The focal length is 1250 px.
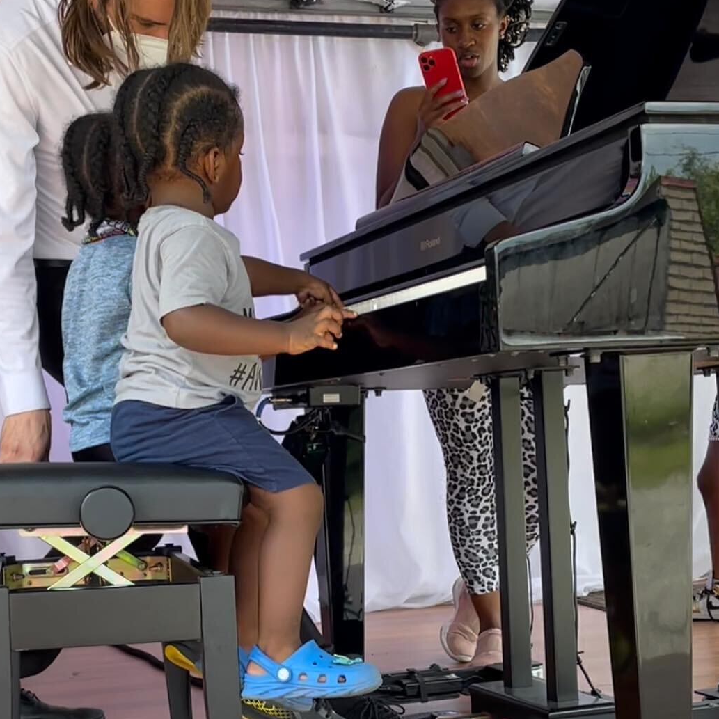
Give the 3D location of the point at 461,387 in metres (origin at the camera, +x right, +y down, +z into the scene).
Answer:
(0.22, 0.06, 2.66)

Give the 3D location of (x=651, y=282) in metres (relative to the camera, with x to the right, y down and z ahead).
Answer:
(0.33, -0.09, 1.41)

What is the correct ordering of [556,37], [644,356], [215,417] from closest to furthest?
[644,356], [215,417], [556,37]

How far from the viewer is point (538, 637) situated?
3.82 m

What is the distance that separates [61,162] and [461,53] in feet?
3.82

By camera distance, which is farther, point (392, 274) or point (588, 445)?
point (588, 445)

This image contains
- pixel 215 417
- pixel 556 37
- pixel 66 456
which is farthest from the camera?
pixel 66 456

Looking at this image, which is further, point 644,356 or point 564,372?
point 564,372

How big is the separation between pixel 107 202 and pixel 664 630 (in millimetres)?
1171

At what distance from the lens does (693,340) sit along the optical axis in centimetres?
143

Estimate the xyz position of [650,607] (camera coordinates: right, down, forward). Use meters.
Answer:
(0.34, 0.29, 1.47)

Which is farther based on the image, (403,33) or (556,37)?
(403,33)

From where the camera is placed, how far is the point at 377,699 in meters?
2.17

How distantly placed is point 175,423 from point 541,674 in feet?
3.95

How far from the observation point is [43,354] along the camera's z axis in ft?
8.23

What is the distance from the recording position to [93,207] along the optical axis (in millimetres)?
2125

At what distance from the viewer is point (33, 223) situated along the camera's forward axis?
236 centimetres

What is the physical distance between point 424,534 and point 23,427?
259 cm

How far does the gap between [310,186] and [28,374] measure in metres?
2.44

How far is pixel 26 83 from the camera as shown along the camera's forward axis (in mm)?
2353

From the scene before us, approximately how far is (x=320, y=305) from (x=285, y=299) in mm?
2535

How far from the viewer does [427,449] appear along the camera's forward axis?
463cm

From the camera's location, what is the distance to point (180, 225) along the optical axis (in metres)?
1.85
